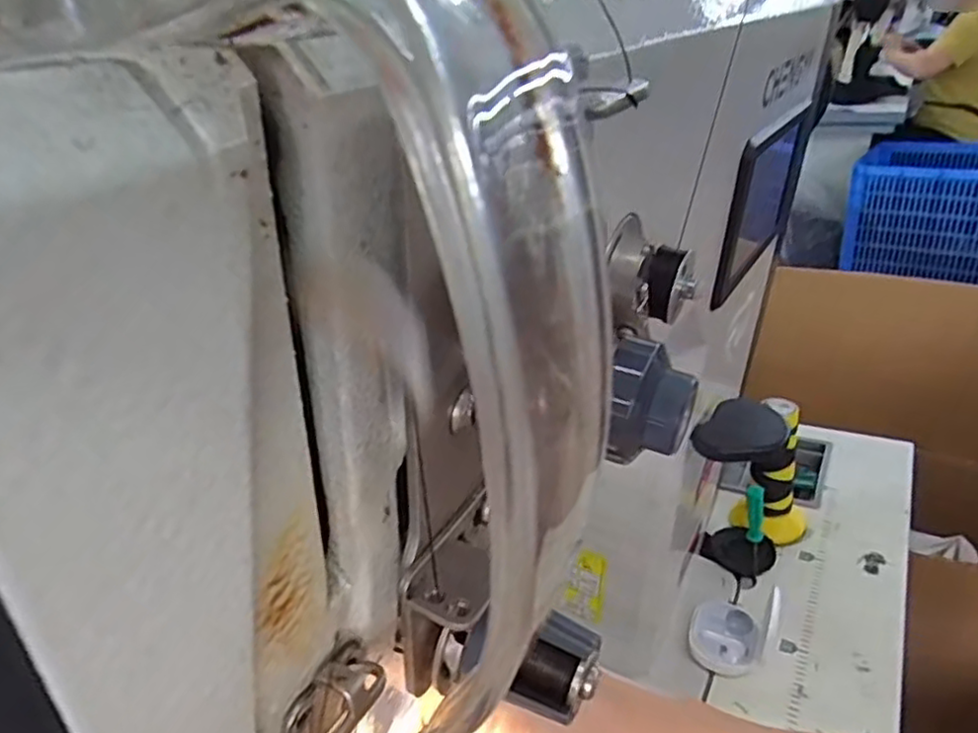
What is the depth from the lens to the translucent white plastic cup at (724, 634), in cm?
49.0
